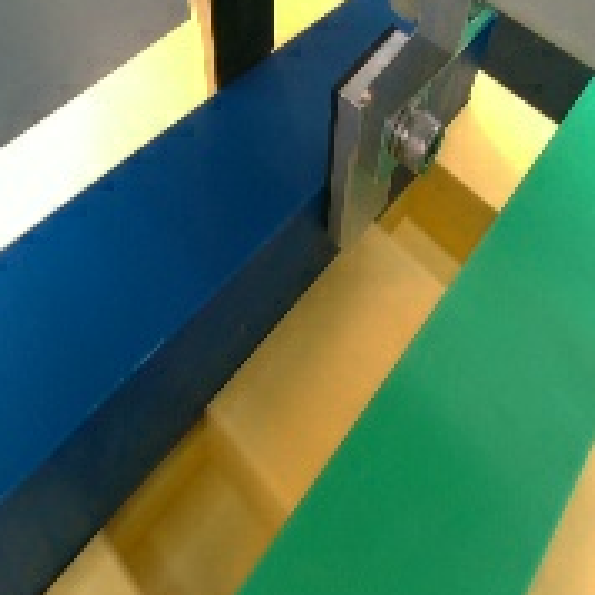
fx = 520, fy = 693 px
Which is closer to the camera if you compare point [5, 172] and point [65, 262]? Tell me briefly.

Closer: point [65, 262]

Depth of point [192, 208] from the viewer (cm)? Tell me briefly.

Its depth is about 11.8 cm.

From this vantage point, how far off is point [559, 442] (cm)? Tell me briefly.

About 10.8 cm from the camera.

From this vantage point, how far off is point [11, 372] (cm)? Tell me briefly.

Approximately 9.3 cm.

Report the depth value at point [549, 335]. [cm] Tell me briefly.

Point [549, 335] sits about 11.9 cm away.

